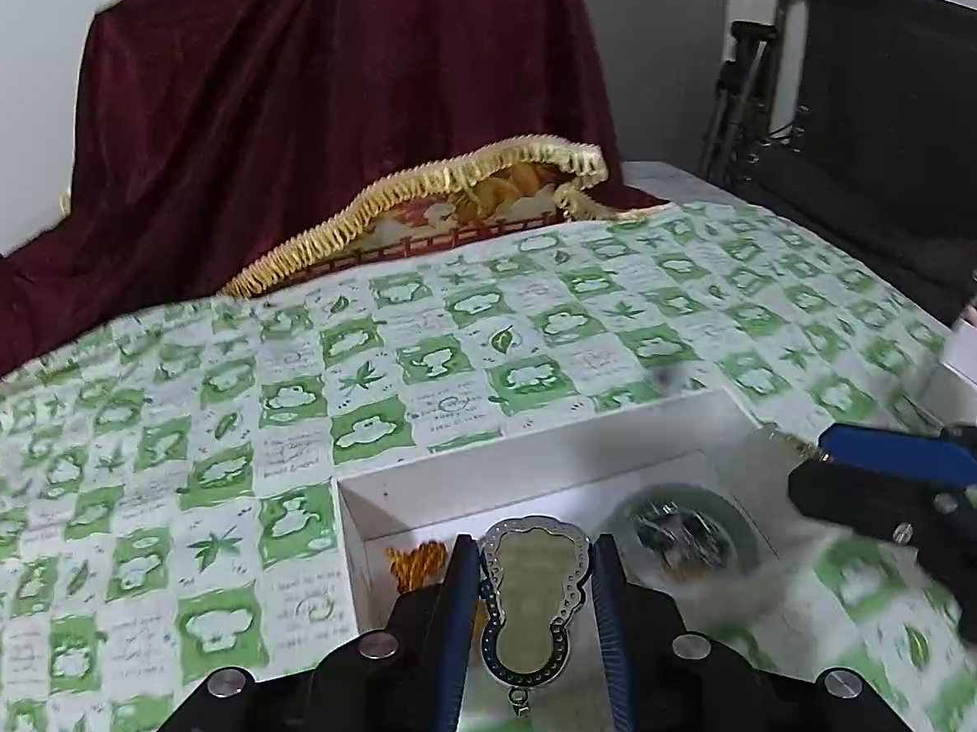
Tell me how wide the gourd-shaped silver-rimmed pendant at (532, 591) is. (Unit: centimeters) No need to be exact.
Approx. 2 centimetres
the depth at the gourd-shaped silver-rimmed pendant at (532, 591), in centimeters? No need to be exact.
Approx. 12 centimetres
